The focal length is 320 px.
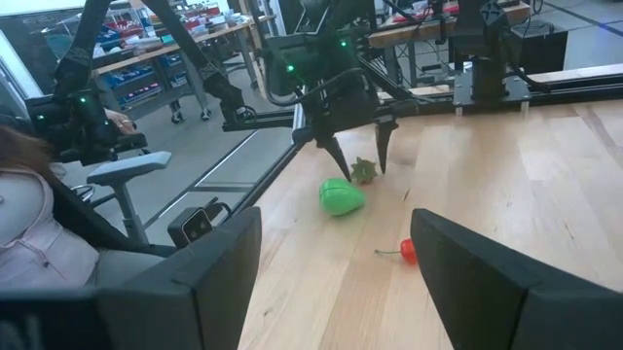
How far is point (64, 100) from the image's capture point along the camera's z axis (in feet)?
1.728

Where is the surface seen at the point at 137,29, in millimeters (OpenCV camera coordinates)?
(-2036, -1702, 3693)

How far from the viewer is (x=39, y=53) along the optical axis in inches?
131.33

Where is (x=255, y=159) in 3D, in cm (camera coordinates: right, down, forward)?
(-49.3, -12.3, 286.5)

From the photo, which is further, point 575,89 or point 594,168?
point 575,89

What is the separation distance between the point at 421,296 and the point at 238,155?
291.4cm

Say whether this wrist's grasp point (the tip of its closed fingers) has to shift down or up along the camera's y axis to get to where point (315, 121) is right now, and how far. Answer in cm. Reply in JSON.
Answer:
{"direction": "up", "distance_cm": 9.2}

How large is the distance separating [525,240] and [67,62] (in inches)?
27.99

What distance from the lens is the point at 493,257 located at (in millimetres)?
70

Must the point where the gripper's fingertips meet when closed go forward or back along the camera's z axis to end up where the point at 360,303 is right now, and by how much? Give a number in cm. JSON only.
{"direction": "forward", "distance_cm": 18.9}

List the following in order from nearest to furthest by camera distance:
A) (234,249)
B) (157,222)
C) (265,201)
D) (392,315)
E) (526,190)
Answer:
(234,249) < (392,315) < (526,190) < (265,201) < (157,222)

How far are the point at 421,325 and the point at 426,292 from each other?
3.5 centimetres

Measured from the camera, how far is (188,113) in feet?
16.354

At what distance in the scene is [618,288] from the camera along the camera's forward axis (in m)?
0.252

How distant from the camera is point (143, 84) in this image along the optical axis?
373.2 cm

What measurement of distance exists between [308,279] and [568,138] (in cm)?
43.0

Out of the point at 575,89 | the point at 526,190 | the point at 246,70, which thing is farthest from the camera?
the point at 246,70

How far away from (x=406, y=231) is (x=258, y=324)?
0.191 meters

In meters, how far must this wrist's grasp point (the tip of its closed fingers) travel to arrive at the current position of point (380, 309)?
0.214

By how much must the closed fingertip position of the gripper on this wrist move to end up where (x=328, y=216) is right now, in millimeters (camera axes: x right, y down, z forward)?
(15, 40, 320)

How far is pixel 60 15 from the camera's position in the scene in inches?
133.47

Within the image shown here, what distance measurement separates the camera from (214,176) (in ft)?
8.988

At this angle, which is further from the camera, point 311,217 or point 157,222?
point 157,222

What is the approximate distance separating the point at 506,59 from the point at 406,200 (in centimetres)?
35.1

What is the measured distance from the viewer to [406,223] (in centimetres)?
38.1

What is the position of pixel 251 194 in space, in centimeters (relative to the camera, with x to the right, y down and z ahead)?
(-9.7, 3.6, 52.3)

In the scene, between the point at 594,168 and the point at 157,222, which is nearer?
the point at 594,168
